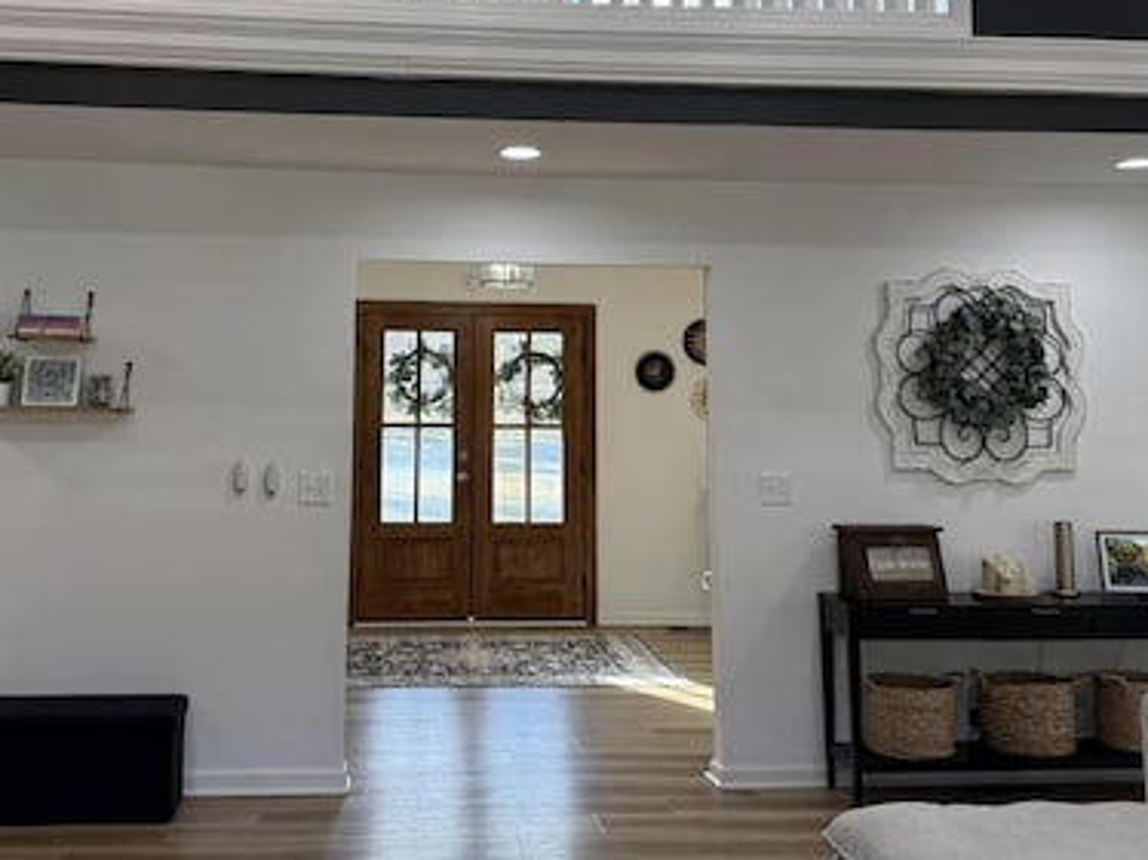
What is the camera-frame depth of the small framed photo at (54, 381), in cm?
503.9
